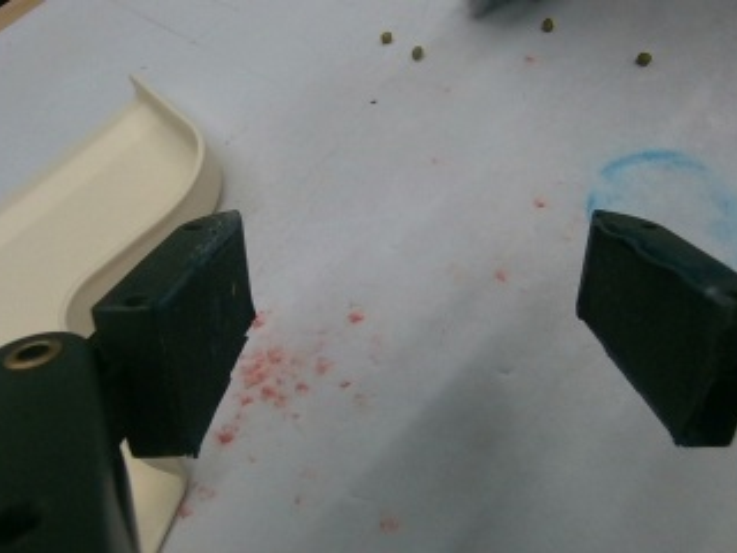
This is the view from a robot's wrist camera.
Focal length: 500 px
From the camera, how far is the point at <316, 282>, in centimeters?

16.5 centimeters

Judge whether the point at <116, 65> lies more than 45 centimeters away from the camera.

nope

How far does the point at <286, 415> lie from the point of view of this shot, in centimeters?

14.4 centimeters

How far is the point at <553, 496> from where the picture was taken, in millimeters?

116 millimeters

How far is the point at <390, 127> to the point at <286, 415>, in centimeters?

11.4 centimeters

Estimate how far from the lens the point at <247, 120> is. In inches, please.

8.6 inches

